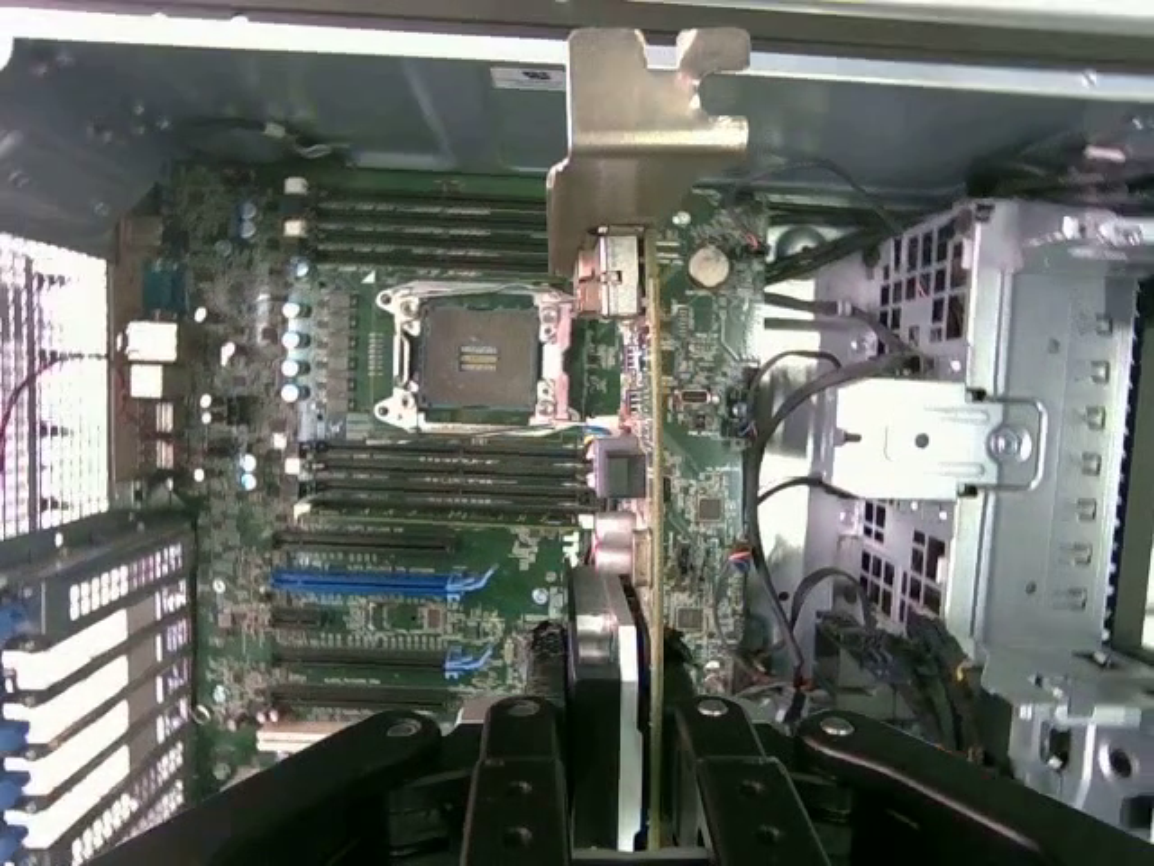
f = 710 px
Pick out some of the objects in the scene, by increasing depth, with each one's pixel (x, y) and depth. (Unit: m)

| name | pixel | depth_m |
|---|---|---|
| black RAM slot | [330, 231] | 0.347 |
| black cable | [889, 340] | 0.349 |
| black RAM slot | [444, 206] | 0.350 |
| black RAM slot | [339, 253] | 0.350 |
| black cable | [823, 574] | 0.354 |
| black cable | [752, 457] | 0.355 |
| green computer motherboard | [393, 408] | 0.356 |
| black RAM slot | [338, 480] | 0.357 |
| black RAM slot | [439, 446] | 0.358 |
| black RAM slot | [338, 498] | 0.358 |
| blue PCIe slot | [419, 585] | 0.359 |
| black RAM slot | [348, 509] | 0.359 |
| black RAM slot | [397, 538] | 0.359 |
| black RAM slot | [545, 469] | 0.360 |
| black RAM slot | [282, 655] | 0.364 |
| black RAM slot | [291, 695] | 0.364 |

